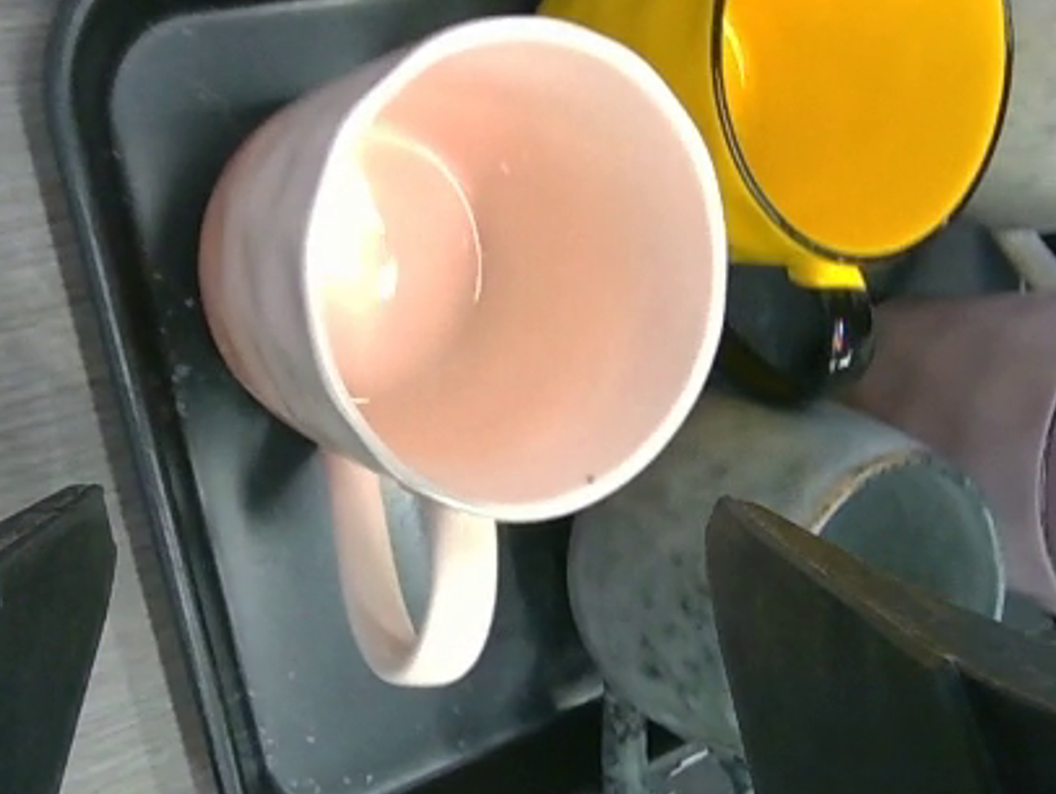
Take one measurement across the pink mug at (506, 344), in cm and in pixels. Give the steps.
Real size ≈ 8.7 cm
Edge pixels: (375, 64), (583, 507)
Size in the image = √((583 - 375)² + (507 - 64)²) = 489 px
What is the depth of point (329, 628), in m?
0.268
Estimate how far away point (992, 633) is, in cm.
9.3
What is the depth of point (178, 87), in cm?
23.4
